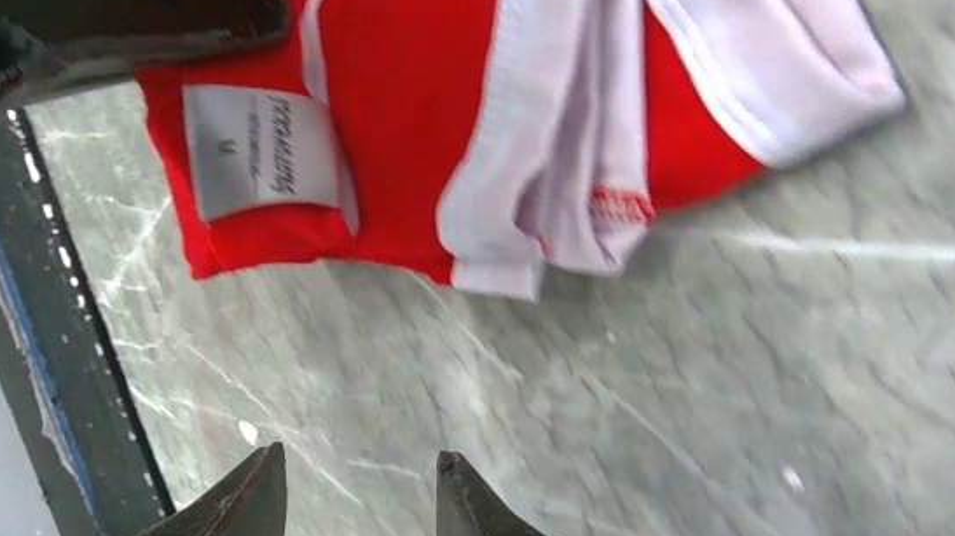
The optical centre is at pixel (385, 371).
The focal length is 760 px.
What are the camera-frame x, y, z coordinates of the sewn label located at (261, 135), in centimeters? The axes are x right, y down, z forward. (-2.9, -5.5, 17.6)
